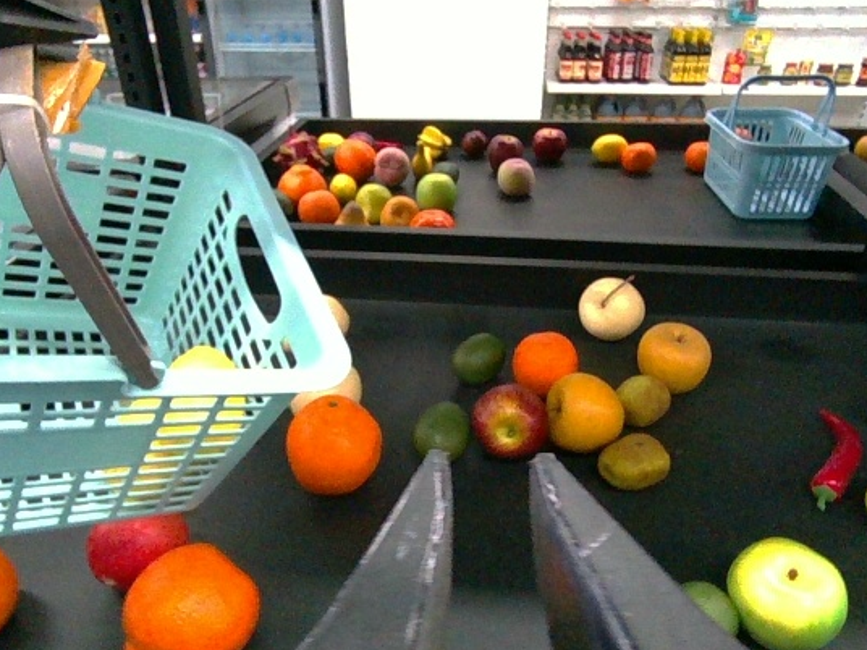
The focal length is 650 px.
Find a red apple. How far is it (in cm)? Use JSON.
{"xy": [511, 417], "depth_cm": 66.2}
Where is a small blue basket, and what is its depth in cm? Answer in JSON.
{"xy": [770, 162], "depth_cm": 121.7}
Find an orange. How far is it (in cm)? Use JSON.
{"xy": [335, 442], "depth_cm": 61.4}
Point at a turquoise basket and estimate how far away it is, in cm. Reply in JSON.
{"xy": [60, 308], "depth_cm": 54.2}
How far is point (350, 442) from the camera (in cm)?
61.9
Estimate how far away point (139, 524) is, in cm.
53.6
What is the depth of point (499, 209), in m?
1.33
